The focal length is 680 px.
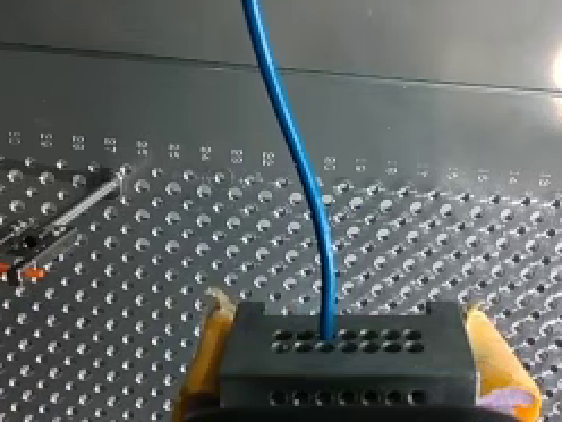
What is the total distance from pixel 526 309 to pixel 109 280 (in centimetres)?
28.6

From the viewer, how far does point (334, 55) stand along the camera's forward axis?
42.1 cm

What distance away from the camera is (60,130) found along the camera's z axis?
1.466 ft

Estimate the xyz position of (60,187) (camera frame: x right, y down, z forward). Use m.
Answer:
(-0.142, -0.015, 0.457)

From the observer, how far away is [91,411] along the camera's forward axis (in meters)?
0.501

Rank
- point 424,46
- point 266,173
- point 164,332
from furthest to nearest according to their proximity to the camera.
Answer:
point 164,332, point 266,173, point 424,46

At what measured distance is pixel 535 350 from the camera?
1.528ft

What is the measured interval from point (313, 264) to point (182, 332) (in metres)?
0.105

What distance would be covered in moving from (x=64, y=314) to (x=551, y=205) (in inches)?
13.30

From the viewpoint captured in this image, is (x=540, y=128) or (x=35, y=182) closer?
(x=540, y=128)

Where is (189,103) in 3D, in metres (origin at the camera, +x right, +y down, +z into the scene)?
(-0.057, -0.067, 0.436)

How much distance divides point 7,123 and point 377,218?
0.792 ft

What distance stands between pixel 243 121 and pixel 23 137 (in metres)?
0.139

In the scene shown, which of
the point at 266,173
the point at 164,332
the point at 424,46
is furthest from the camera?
the point at 164,332

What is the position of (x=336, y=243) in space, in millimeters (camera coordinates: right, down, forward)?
(37, 22, 456)

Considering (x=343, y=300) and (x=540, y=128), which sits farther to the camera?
(x=343, y=300)

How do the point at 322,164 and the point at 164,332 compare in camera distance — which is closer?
the point at 322,164

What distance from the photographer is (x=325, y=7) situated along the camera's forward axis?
414mm

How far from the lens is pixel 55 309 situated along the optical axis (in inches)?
18.93

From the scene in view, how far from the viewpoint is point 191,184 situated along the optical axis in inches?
17.73

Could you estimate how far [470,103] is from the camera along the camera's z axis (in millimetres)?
423

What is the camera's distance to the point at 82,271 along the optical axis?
1.555 ft

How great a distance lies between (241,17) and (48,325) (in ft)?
0.812
